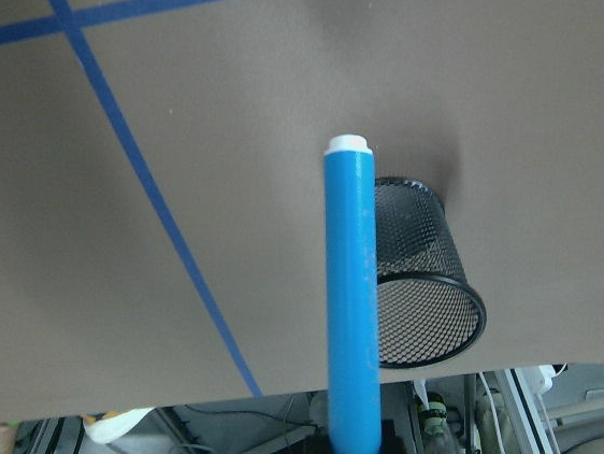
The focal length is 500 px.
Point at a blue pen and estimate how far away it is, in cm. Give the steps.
Location: (349, 164)
Endpoints: (326, 295), (377, 293)
Size in the image = √((377 − 326)² + (295 − 293)²) = 51 px
Actual size ≈ 1.4 cm
Distance from the camera = focal length × actual size / size in the image = 500 × 1.4 / 51 = 13.7 cm
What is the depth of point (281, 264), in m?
0.43
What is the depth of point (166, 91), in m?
0.32
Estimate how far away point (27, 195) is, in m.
0.38
